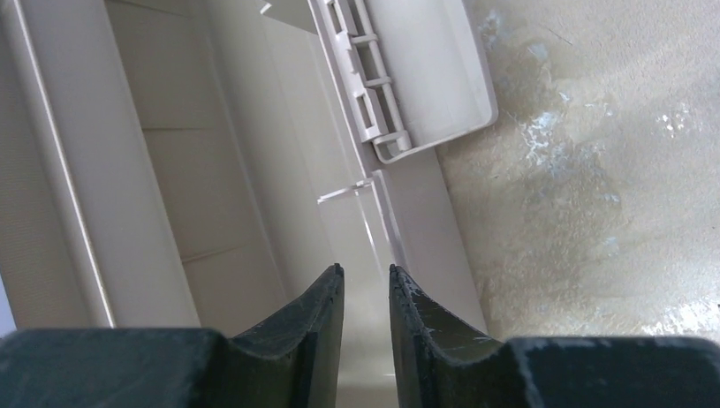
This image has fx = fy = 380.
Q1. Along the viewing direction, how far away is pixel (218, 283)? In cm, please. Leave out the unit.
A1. 32.0

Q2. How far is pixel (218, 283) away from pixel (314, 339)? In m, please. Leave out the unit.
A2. 0.270

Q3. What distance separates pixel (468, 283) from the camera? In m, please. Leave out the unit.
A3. 0.252

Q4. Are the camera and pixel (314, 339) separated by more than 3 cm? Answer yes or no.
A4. yes

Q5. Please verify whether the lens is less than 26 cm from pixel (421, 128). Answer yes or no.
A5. yes

